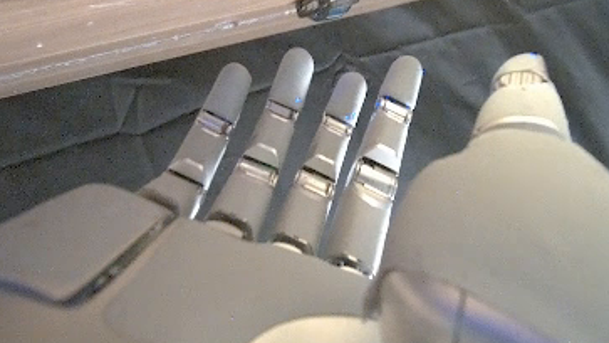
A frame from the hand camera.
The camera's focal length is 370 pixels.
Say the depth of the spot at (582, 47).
around 78.0 centimeters

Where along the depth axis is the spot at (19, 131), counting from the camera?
around 65.3 centimeters

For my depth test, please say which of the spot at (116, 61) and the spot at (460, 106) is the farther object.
the spot at (460, 106)

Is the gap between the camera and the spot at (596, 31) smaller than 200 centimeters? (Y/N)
Y

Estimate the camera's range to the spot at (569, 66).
around 78.4 centimeters

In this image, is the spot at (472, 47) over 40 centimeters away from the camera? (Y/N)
Y

